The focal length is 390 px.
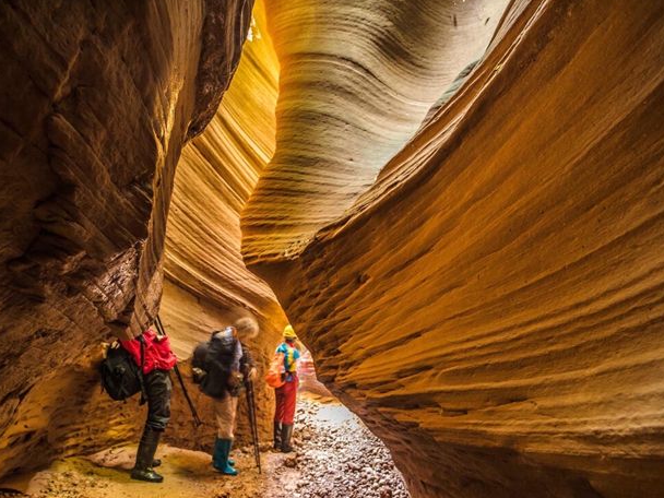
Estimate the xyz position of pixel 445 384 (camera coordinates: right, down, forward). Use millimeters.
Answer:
(553, 669, 1941)

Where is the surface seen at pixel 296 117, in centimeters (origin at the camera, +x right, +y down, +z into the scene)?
(-43, -157, 462)

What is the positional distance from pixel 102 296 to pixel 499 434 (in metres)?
1.80

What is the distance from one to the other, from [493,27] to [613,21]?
5054mm

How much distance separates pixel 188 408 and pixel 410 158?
12.8 ft

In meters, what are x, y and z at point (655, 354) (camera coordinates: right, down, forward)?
(0.97, 0.32, 1.20)

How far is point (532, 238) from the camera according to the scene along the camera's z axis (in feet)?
5.47

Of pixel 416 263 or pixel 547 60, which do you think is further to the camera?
pixel 416 263

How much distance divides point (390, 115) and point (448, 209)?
328 cm

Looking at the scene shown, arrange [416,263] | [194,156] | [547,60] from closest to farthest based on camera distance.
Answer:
1. [547,60]
2. [416,263]
3. [194,156]

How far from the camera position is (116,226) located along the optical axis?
1.45 metres

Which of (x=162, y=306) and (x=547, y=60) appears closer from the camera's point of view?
(x=547, y=60)

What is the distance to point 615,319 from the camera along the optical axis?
1.33m

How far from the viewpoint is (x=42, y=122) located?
101cm

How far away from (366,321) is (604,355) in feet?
4.70

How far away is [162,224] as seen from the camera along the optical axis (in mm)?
2225

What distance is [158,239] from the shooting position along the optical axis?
2.22 meters

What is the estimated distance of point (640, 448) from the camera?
121 cm

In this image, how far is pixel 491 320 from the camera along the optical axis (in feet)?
5.79

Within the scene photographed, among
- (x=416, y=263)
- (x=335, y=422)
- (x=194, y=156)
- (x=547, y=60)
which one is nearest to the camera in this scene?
(x=547, y=60)

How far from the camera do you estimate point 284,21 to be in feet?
18.9

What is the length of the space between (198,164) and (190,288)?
1662 mm

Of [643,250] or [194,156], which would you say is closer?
[643,250]
